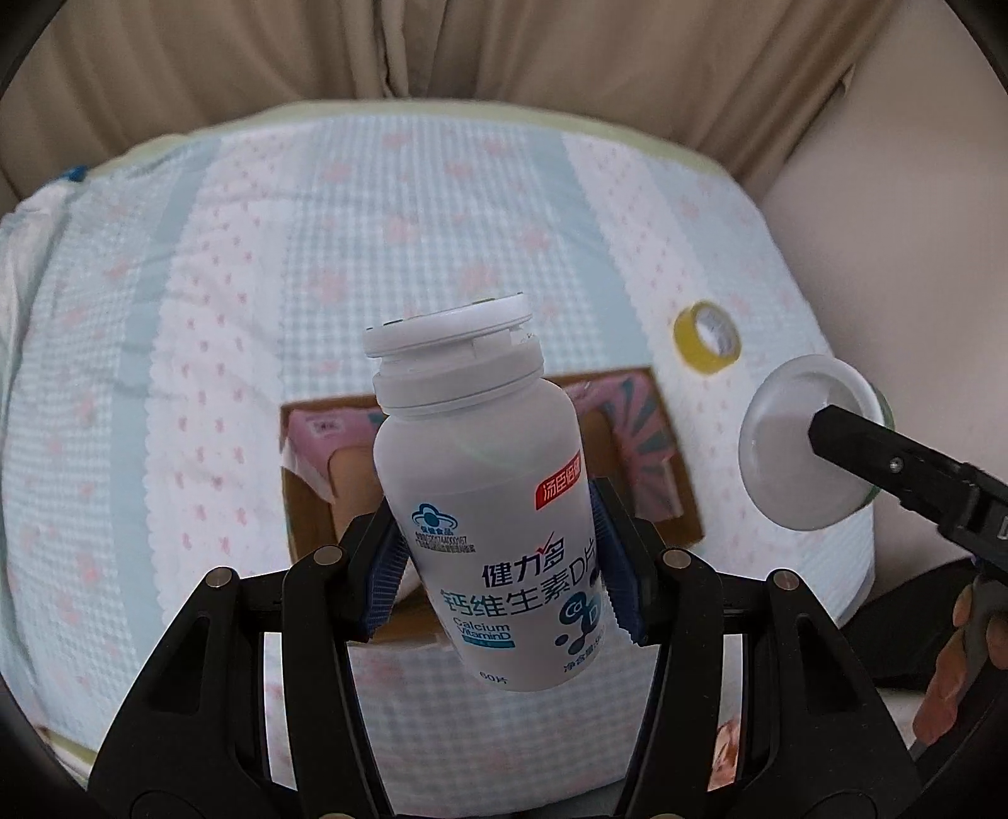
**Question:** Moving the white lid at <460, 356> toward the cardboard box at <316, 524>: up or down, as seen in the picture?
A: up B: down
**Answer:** B: down

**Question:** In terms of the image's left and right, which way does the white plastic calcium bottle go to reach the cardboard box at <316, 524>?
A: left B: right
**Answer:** A: left

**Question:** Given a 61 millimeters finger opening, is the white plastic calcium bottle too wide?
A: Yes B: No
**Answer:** B: No

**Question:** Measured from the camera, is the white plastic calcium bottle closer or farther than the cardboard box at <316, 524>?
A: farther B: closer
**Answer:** B: closer

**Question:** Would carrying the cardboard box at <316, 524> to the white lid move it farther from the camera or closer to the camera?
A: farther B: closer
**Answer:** B: closer

